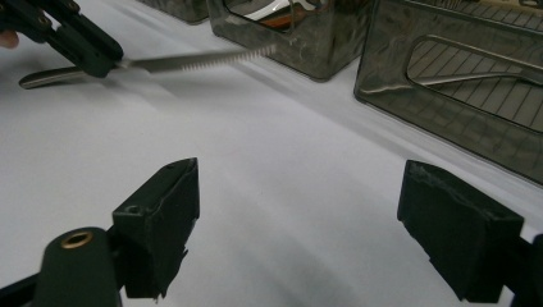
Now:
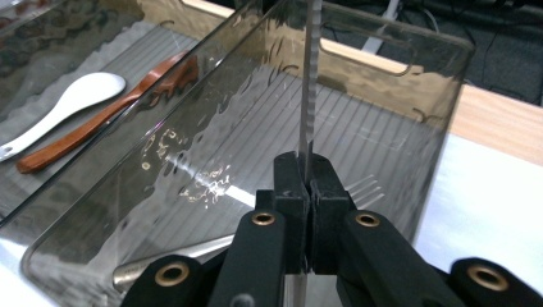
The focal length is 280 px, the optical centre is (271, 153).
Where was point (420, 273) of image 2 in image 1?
on the gripper
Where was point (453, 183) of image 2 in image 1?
out of view
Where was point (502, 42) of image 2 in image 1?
out of view
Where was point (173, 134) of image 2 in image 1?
out of view
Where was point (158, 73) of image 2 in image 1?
out of view
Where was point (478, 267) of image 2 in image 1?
on the gripper
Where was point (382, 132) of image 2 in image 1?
out of view
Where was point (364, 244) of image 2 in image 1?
on the gripper
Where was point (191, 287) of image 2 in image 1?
on the gripper
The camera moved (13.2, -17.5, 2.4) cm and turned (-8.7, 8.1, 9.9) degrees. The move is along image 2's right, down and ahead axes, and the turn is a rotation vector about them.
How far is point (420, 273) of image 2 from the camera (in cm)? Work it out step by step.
Match in image 1: it moves with the camera, so can't triangulate
Depth by eye ≈ 5.2 cm
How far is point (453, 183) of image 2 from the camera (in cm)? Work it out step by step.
Match in image 1: out of view, so can't triangulate
Depth by eye ≈ 22.3 cm
